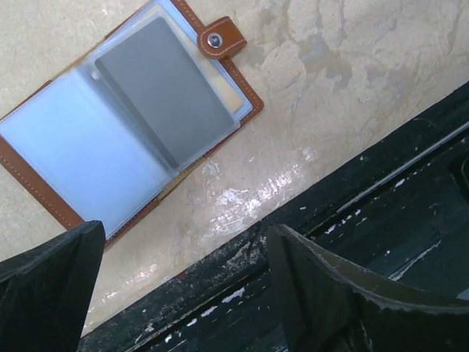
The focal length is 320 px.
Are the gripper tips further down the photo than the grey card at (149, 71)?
Yep

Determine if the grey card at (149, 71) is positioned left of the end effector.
Yep

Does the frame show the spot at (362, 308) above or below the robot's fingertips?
Below

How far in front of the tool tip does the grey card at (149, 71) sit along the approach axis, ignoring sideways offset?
Approx. 11 cm

